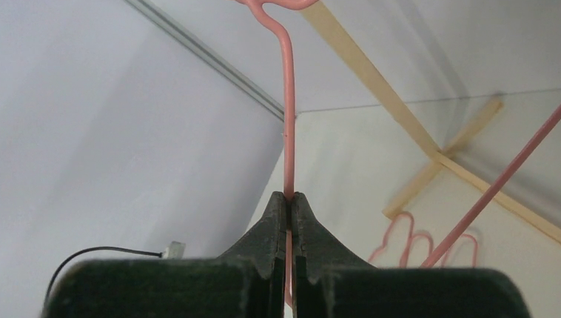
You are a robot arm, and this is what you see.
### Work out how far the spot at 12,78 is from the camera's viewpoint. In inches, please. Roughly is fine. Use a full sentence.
From where the picture was taken, the spot at 12,78 is about 25 inches away.

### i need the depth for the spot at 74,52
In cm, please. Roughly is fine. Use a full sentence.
The spot at 74,52 lies at roughly 69 centimetres from the camera.

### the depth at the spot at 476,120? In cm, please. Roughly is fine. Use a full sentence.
The camera is separated from the spot at 476,120 by 53 centimetres.

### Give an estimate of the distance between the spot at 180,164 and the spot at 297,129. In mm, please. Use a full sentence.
The segment joining the spot at 180,164 and the spot at 297,129 has a length of 338 millimetres.

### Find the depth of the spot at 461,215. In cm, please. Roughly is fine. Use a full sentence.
The range from the camera to the spot at 461,215 is 48 centimetres.

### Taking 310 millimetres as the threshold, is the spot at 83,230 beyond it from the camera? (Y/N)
Y

